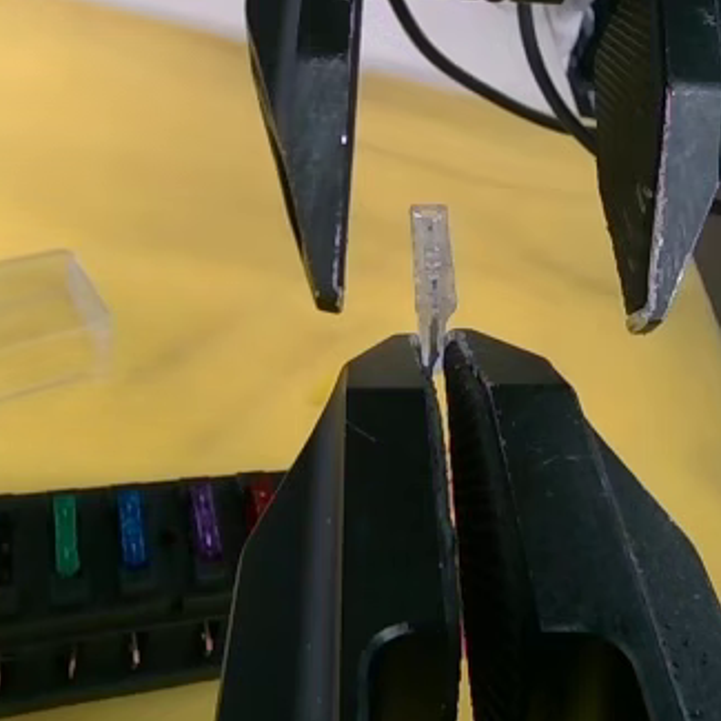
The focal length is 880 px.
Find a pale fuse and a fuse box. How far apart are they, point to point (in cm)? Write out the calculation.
Pale fuse: at (433, 278), depth ≈ 9.7 cm
Fuse box: at (94, 593), depth ≈ 19.9 cm
Offset across the image ≈ 9.8 cm
Depth offset = 19.9 − 9.7 = 10.2 cm
Distance = √(offset across the image² + depth offset²) = √(9.8² + 10.2²) = 14.1 cm
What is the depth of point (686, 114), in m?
0.111
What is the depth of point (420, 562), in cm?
6.1
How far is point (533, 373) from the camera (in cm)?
8.1
